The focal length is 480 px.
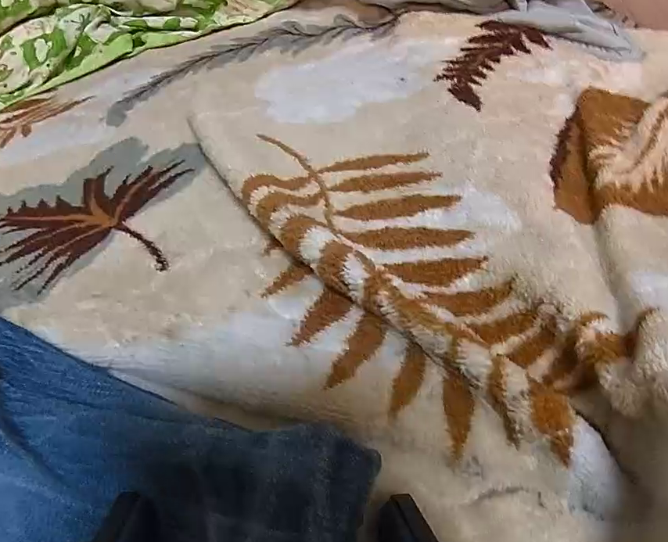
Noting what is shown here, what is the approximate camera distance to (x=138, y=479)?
94 mm

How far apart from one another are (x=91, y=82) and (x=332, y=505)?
1.248 feet

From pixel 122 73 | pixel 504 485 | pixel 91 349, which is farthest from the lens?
pixel 122 73

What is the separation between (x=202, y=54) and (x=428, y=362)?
0.957 feet

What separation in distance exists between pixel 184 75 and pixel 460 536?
31.2 cm

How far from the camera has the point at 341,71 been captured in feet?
0.890

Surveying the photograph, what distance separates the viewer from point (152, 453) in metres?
0.096

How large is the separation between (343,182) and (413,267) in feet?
0.182

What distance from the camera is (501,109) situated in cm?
23.1

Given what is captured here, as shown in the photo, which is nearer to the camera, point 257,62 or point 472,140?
point 472,140

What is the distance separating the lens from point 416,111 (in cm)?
23.4

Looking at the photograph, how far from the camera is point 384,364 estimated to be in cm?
14.1

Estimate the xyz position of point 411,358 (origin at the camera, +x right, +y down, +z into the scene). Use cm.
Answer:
(2.4, 2.6, 14.1)

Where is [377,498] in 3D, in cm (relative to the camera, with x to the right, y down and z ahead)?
(1.3, 5.8, 11.4)

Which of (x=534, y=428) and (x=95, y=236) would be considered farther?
(x=95, y=236)

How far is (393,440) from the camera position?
0.408 ft

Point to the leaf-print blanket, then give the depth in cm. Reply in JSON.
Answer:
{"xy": [527, 199], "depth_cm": 18.4}

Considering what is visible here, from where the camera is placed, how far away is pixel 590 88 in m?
0.240
